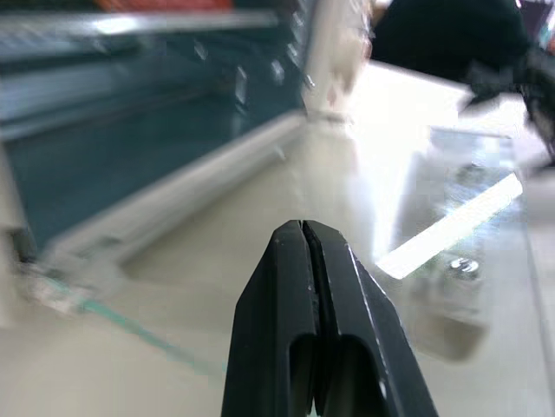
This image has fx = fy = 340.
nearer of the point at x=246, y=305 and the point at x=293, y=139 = The point at x=246, y=305.
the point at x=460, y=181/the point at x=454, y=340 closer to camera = The point at x=454, y=340.
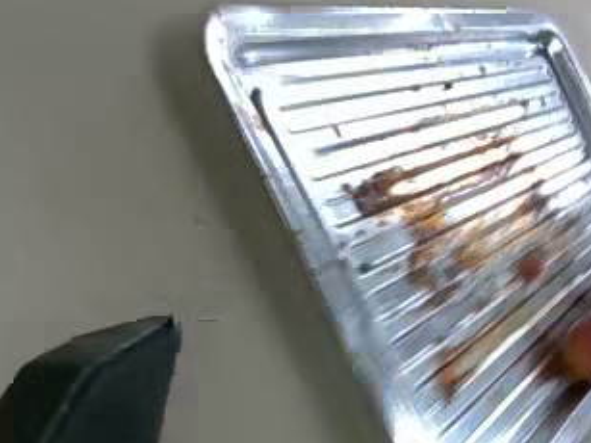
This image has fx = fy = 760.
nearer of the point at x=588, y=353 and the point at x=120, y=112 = The point at x=120, y=112.
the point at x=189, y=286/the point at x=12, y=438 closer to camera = The point at x=12, y=438.
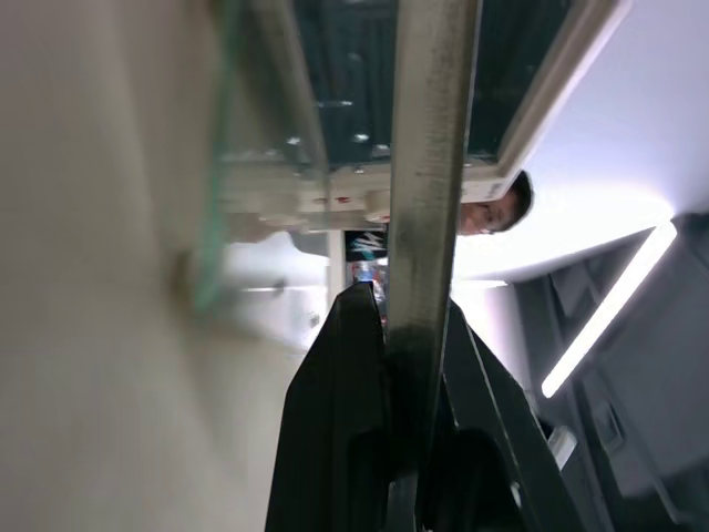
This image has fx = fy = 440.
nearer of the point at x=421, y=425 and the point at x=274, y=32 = The point at x=421, y=425.
